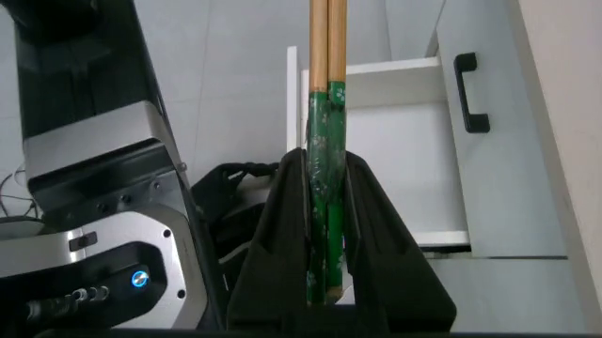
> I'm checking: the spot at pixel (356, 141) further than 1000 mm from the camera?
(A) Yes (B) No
B
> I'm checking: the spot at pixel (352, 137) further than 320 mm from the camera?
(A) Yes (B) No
A
